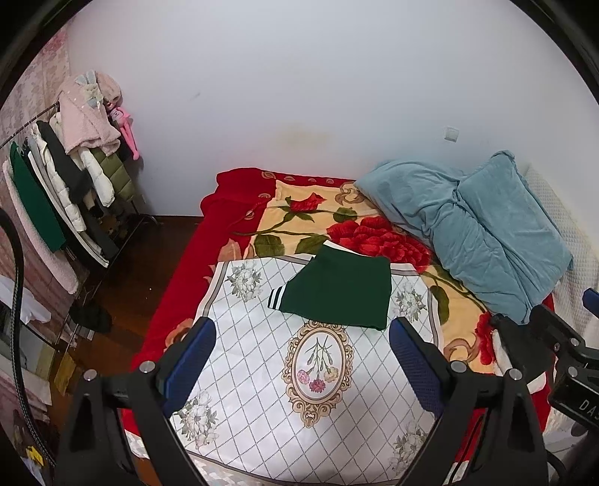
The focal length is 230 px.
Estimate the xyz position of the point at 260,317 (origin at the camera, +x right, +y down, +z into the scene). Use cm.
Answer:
(-13.4, 21.6, 73.3)

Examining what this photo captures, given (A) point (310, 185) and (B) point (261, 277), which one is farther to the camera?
(A) point (310, 185)

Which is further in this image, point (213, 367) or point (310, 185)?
point (310, 185)

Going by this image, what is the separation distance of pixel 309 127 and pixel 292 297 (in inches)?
34.88

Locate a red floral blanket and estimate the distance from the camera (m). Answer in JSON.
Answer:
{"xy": [300, 221], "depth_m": 1.052}

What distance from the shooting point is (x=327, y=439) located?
1.539ft

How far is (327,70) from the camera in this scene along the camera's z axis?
0.84 meters

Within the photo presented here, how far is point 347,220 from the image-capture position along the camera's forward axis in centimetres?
106.3

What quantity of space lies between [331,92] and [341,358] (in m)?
1.16

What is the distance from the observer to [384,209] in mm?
998

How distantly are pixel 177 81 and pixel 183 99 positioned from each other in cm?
12.2

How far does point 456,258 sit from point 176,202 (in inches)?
72.09

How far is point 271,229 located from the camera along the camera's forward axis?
1.00 m

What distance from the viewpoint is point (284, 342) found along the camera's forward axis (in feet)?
2.23

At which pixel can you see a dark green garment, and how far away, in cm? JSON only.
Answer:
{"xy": [337, 290], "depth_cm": 77.7}

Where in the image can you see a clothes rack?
[56, 194]

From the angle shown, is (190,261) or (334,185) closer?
(190,261)

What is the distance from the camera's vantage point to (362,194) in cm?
120.2

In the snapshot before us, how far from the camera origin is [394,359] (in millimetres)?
634

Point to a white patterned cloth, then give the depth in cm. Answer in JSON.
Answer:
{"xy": [300, 393], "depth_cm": 57.0}

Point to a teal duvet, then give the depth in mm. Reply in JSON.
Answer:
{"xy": [476, 228], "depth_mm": 762}

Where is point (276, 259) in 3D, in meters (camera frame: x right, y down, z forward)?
(-0.094, 0.028, 0.896)
